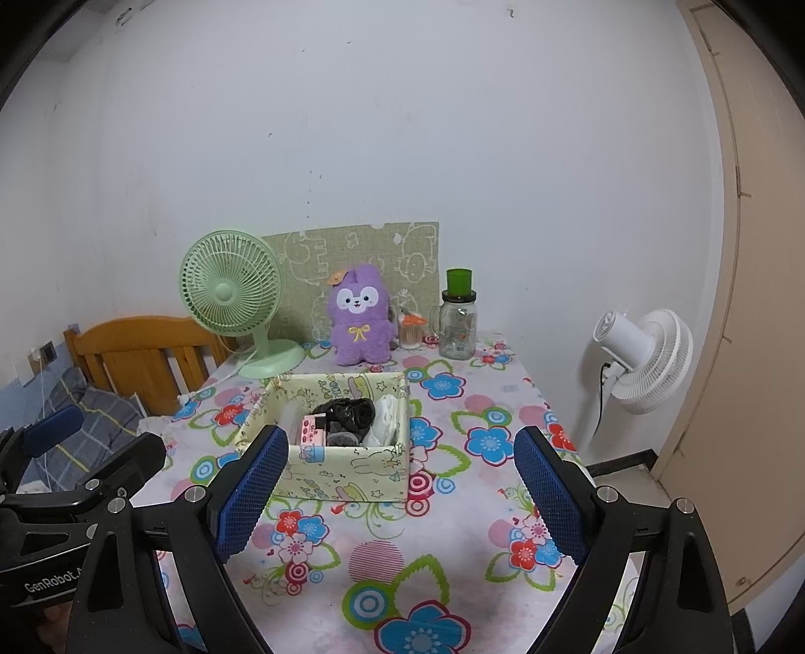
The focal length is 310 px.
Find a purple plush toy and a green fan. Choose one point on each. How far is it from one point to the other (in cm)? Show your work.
Purple plush toy: pixel (365, 330), depth ≈ 63.9 cm
Green fan: pixel (230, 282), depth ≈ 49.2 cm
Offset across the image ≈ 24.7 cm
Depth offset = 63.9 - 49.2 = 14.7 cm
Straight-line distance = sqrt(offset across the image^2 + depth offset^2) = sqrt(24.7^2 + 14.7^2) = 28.7 cm
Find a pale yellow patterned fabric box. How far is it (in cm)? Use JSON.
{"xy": [350, 473], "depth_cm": 30.9}
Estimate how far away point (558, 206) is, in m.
0.642
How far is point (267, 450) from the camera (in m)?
0.094
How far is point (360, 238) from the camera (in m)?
0.685
